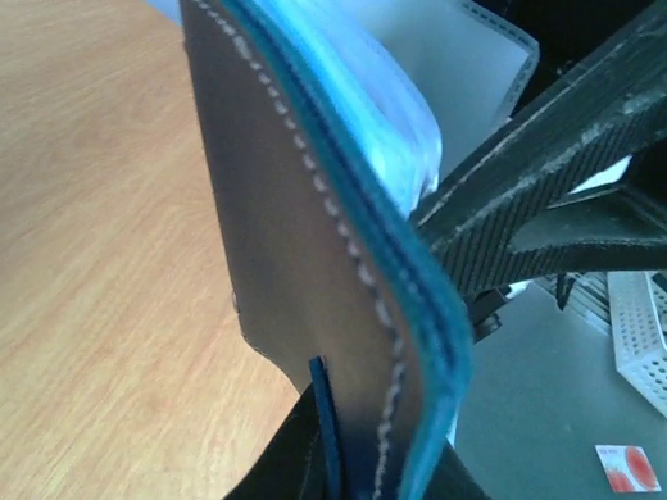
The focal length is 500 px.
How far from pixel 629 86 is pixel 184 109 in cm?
59.6

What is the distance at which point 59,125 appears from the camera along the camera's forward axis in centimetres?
49.3

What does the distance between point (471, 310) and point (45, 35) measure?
537 millimetres

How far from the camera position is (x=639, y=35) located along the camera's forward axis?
0.064 meters

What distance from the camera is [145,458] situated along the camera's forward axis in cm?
36.6

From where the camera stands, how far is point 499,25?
11.7cm

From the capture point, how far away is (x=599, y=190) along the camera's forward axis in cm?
9.8

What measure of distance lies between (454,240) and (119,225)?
0.445m

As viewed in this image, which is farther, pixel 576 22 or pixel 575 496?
pixel 575 496

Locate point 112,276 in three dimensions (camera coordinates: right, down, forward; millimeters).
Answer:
(-186, 22, 431)

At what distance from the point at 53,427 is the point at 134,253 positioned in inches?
6.24

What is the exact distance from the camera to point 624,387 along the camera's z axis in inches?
28.66

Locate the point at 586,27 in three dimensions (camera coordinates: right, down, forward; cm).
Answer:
(6.0, -5.3, 11.4)

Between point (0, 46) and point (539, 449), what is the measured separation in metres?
0.719

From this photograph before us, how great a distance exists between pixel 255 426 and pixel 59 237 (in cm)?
22.6

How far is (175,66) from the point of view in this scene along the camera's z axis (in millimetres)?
638

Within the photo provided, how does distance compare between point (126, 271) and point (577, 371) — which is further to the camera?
point (577, 371)

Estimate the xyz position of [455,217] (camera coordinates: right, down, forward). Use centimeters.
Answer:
(1.7, -0.5, 7.0)

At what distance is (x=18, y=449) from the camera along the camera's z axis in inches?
13.08

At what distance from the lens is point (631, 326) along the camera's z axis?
2.503 ft

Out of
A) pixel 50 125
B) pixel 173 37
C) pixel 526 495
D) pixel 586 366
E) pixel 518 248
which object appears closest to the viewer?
pixel 518 248

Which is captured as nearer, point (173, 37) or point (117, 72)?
point (117, 72)

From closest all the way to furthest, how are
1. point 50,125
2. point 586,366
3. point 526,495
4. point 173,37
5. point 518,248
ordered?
point 518,248 < point 50,125 < point 526,495 < point 173,37 < point 586,366
